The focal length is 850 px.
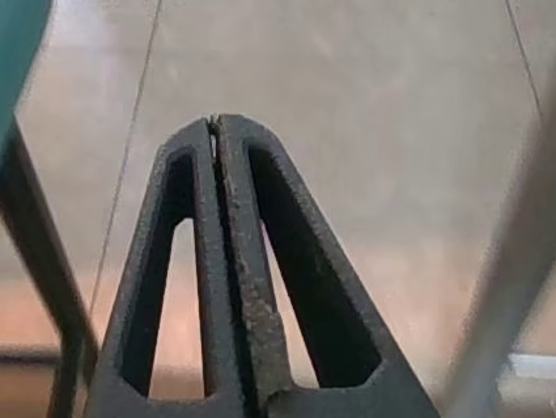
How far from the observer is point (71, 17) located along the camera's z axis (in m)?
1.461

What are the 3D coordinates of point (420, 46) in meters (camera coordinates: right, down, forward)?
(0.236, -0.274, 1.453)

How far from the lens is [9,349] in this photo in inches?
38.25

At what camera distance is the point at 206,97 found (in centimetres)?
133.5

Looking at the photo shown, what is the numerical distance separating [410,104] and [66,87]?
54.6 cm

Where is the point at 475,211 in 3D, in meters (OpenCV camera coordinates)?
(0.264, 0.002, 1.196)

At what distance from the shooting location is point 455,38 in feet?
4.838

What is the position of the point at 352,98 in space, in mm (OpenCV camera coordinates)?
(115, -174, 1352)

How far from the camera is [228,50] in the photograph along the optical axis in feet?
4.669

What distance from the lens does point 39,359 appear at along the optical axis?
96.8cm

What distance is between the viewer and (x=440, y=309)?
3.519 ft

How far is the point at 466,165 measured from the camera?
1.259m

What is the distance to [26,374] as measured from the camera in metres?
0.958

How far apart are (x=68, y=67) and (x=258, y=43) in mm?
326
